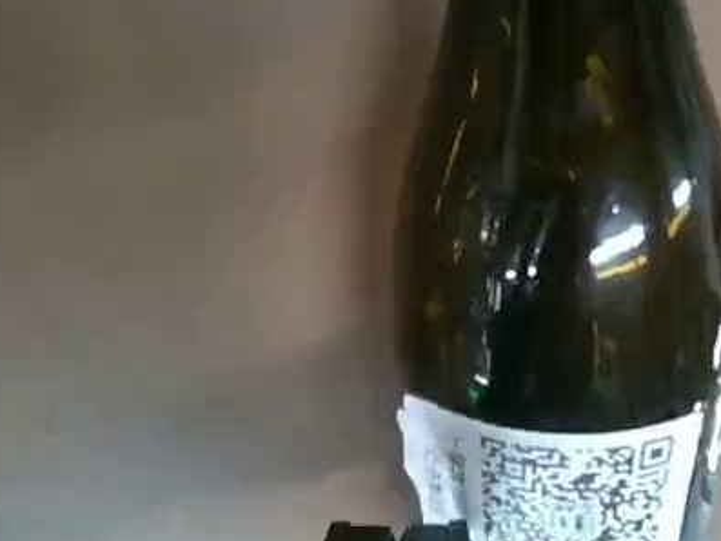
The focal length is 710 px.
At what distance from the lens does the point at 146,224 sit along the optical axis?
165mm

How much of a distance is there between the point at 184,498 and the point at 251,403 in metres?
0.04

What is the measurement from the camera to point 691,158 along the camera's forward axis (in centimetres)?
13.3

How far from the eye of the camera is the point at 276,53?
0.525 ft

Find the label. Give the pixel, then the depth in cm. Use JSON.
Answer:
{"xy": [569, 500], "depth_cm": 14.3}

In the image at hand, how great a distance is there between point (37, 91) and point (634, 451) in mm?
139

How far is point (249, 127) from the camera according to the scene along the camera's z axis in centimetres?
16.5

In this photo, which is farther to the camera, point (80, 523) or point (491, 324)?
point (80, 523)

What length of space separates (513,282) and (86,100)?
0.303 ft

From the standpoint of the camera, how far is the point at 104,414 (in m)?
0.18

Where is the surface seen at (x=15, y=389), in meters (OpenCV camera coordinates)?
(-0.079, 0.028, 0.170)

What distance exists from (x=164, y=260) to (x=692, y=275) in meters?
0.12

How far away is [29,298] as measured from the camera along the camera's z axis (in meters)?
0.16

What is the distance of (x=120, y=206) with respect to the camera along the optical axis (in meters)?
0.16

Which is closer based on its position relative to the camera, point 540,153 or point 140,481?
point 540,153

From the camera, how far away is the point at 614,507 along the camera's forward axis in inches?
5.63

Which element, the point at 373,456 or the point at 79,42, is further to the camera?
the point at 373,456

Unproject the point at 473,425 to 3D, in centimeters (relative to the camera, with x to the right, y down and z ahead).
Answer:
(2.4, 3.3, 14.6)
